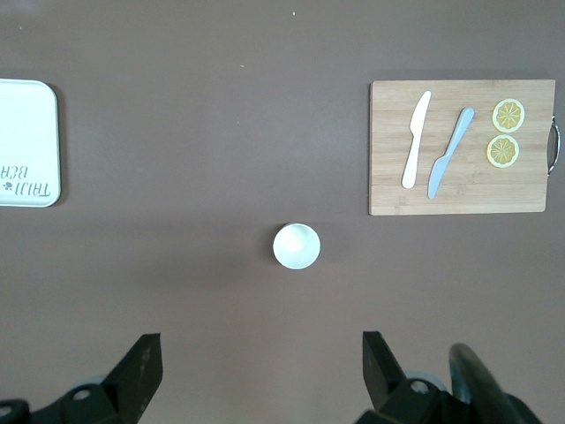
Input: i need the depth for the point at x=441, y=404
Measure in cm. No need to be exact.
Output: 10 centimeters.
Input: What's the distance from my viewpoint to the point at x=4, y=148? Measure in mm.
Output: 604 millimeters.
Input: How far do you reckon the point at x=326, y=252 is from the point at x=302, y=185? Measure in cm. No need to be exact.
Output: 13 centimeters.
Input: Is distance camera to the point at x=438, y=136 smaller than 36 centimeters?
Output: No.
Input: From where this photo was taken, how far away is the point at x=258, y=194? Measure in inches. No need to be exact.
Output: 25 inches.
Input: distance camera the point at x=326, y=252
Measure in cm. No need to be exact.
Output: 65 centimeters.
